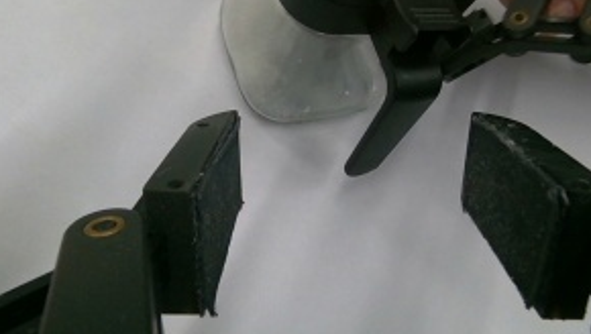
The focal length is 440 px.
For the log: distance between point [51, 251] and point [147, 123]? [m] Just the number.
0.059
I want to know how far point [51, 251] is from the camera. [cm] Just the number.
15.6
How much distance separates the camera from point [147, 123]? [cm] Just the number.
18.3
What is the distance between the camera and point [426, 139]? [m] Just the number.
0.222
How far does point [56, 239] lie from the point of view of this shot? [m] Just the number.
0.157
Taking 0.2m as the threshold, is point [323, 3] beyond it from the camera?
no
